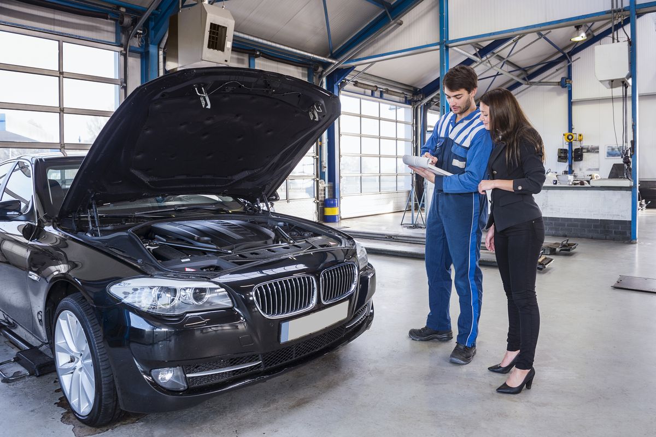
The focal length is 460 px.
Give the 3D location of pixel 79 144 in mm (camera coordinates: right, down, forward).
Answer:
(-3714, -1107, 6863)

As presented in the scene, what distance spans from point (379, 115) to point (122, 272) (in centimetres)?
1166

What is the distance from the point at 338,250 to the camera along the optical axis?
2133mm

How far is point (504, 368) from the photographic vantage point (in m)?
2.29

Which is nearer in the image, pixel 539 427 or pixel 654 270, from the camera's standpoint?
pixel 539 427

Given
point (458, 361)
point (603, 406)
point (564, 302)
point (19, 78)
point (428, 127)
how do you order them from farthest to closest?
point (428, 127) → point (19, 78) → point (564, 302) → point (458, 361) → point (603, 406)

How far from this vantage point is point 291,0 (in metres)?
8.16

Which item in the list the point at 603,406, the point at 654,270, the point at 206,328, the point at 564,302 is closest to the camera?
the point at 206,328

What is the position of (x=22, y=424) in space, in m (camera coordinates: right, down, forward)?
(-1.20, 0.81, 1.81)

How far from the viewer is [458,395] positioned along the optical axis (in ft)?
6.81

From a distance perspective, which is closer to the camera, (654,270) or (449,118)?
(449,118)

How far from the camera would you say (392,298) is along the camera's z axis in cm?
378

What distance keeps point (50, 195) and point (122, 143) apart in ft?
1.92

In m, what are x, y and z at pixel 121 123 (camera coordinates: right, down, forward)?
(-0.82, -0.38, 1.82)

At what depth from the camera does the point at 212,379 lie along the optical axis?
1647 millimetres

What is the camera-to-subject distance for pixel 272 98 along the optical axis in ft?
7.43

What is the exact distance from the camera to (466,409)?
76.5 inches

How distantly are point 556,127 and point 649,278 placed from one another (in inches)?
452

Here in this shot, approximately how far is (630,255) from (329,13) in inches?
259

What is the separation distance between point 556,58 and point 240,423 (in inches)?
611

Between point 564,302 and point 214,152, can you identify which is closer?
point 214,152

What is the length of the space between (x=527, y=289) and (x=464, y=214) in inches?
20.4

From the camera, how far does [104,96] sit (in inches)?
281
